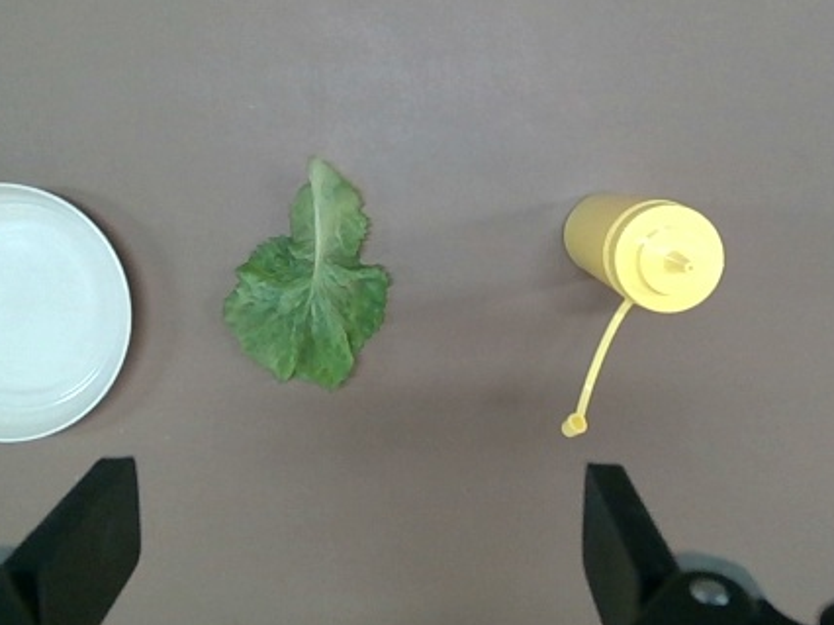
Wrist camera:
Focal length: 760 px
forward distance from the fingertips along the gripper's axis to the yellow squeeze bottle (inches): 10.0
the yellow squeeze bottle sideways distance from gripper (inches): right: 5.7
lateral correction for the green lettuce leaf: left
